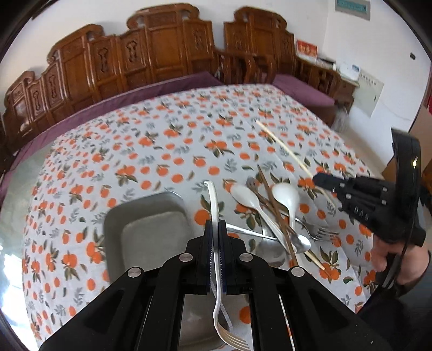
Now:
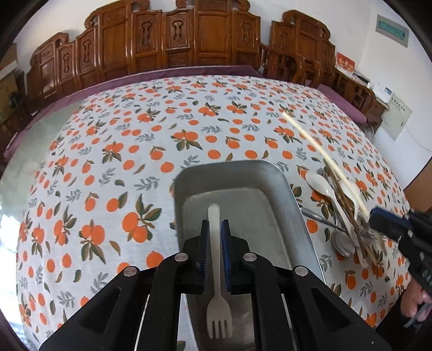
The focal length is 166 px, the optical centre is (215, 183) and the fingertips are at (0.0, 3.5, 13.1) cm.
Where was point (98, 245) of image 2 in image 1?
[74, 268]
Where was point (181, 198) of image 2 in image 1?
[117, 230]
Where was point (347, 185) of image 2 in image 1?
[279, 190]
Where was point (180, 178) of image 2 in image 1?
[108, 217]
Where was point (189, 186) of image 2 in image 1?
[119, 220]
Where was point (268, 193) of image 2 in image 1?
[184, 213]
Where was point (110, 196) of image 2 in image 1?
[77, 231]
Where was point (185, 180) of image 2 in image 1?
[113, 217]
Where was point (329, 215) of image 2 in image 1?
[257, 224]
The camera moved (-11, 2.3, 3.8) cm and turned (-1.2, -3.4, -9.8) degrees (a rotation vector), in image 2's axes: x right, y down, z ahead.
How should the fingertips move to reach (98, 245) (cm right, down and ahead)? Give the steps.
Match in image 1: (74, 268)
Lens distortion: too large to triangulate
Depth by eye ≈ 16.5 cm
Right of the camera ≈ -15.1 cm
Down from the camera ≈ 7.9 cm
From the fingertips = (right, down, depth) - fingertips = (-15.1, 7.9, 16.5) - (0.0, 3.5, 13.1) = (-15.1, 4.4, 3.4) cm
Between the fingers? no
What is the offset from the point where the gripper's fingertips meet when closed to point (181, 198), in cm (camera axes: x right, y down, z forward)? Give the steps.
Match in image 1: (117, 230)
Lens distortion: too large to triangulate
Depth by eye ≈ 19.2 cm
Right of the camera = (x - centre x) · depth / focal length = (181 - 215) · 19.2 / 166 = -3.9 cm
Down from the camera = (y - centre y) · depth / focal length = (198 - 183) · 19.2 / 166 = 1.7 cm
From the fingertips = (right, down, depth) - fingertips = (-3.9, 1.7, 19.2) - (0.0, 3.5, 13.1) = (-3.9, -1.8, 6.1) cm
Between the fingers? no
